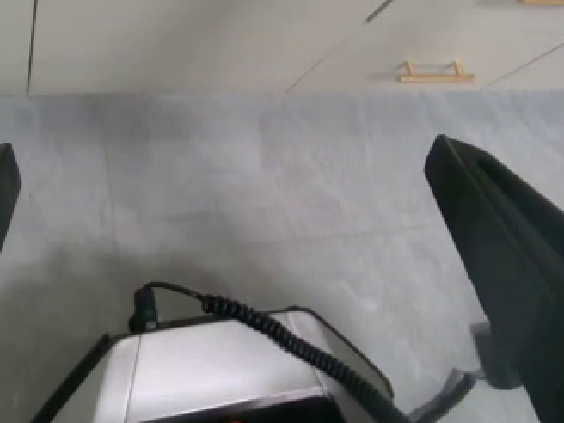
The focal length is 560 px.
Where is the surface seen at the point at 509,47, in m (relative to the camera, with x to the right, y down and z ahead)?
(0.364, -0.268, 0.958)

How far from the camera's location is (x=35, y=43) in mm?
598

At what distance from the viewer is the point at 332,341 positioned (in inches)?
27.10

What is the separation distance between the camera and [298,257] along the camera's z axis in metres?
0.966

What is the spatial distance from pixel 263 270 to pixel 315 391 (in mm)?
297

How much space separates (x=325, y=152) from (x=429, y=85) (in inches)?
11.56

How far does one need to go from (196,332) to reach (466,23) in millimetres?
578

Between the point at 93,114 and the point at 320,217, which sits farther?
the point at 320,217

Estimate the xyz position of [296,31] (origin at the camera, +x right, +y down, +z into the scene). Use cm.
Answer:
(1.7, -23.3, 72.3)

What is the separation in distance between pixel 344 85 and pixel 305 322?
1.500ft

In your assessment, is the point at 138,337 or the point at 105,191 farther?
the point at 105,191

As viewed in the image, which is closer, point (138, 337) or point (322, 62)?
point (138, 337)

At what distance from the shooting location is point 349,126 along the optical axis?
1083mm

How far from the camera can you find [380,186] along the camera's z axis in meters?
1.081

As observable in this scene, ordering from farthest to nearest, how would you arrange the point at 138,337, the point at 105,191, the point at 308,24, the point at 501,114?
1. the point at 501,114
2. the point at 105,191
3. the point at 308,24
4. the point at 138,337

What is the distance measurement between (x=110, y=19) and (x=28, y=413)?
53.5 cm

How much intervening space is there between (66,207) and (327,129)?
503 mm

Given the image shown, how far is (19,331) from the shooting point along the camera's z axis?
0.736 m

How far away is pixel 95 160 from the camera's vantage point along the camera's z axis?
33.05 inches

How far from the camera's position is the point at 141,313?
62.6 cm

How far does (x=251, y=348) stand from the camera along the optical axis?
63.3 centimetres

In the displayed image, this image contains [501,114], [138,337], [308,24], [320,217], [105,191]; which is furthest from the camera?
[501,114]

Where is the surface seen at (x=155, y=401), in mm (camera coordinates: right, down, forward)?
(-133, 200, 575)
